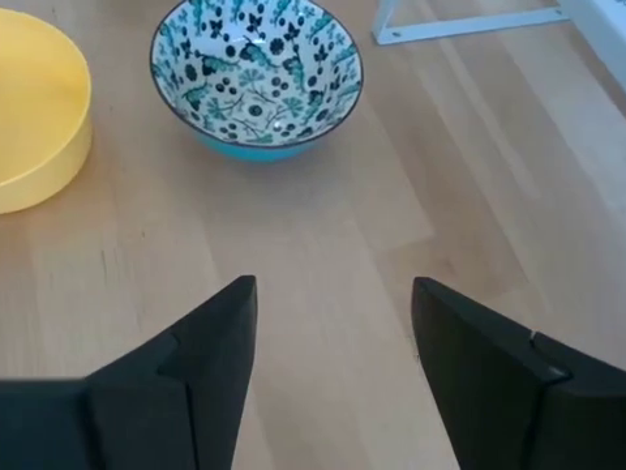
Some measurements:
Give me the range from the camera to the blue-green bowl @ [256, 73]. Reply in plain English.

Depth: 288 mm.

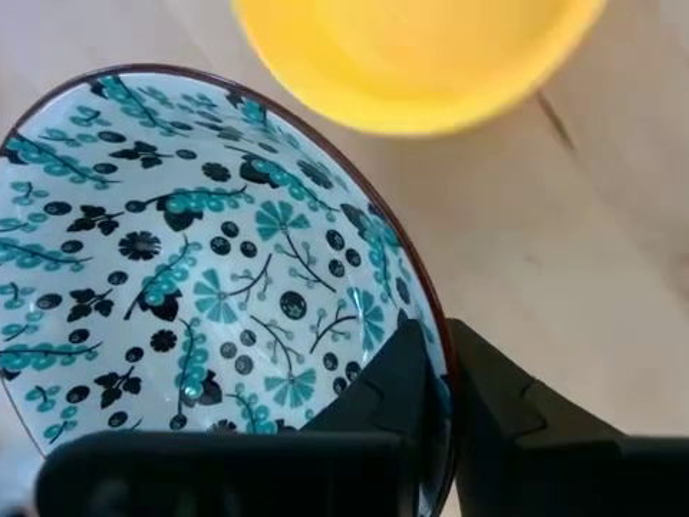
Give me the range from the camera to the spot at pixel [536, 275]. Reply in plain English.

Depth: 176 mm.

